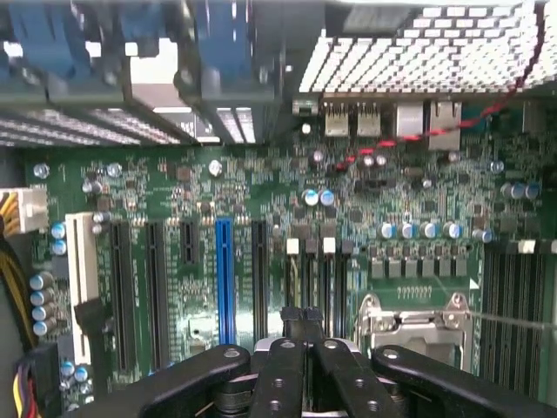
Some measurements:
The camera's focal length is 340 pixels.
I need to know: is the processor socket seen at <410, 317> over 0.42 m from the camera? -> No.
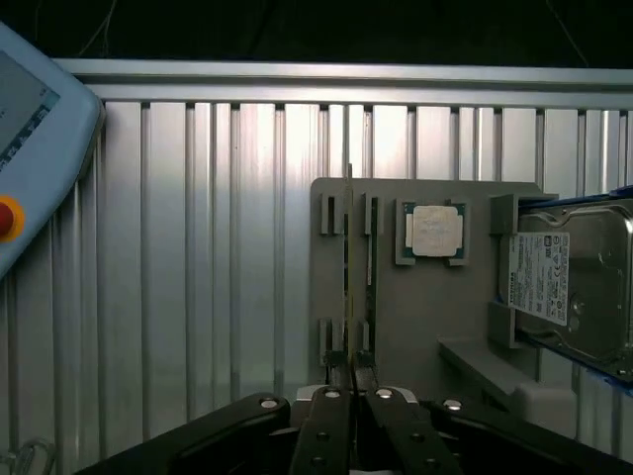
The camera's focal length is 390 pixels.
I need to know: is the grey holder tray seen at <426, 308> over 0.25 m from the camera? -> Yes.
